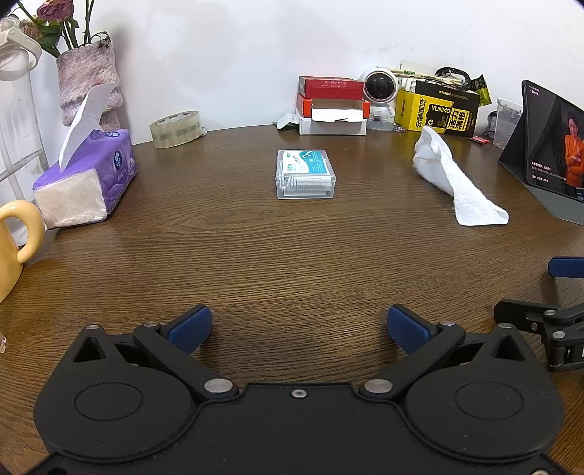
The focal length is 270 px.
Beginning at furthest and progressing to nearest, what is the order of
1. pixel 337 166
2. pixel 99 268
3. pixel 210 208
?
pixel 337 166 → pixel 210 208 → pixel 99 268

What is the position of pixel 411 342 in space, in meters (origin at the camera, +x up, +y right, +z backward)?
(-0.043, 0.050, -0.107)

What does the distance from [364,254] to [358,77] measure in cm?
47.2

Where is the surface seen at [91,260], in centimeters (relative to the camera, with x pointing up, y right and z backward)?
(-1.5, -19.0, -19.7)

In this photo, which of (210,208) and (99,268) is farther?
(210,208)

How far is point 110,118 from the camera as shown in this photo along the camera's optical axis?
0.39 metres

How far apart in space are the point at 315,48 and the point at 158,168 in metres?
0.39

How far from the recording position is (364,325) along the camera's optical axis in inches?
6.10

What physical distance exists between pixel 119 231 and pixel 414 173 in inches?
14.06

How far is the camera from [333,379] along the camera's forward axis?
5.06 inches

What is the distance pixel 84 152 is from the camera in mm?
223

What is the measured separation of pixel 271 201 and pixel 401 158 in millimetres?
223

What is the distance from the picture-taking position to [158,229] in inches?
9.14

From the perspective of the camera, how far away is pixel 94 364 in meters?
0.06

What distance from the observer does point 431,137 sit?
0.27m

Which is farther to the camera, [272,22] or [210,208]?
[272,22]

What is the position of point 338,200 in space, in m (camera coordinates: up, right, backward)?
(0.044, 0.041, -0.268)

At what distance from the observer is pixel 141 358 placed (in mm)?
81

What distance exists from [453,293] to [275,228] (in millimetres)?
152

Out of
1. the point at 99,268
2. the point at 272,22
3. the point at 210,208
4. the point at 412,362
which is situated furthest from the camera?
the point at 272,22

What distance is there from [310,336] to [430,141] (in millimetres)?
261

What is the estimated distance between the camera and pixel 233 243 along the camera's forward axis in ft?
0.71

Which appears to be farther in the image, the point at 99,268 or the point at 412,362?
the point at 99,268
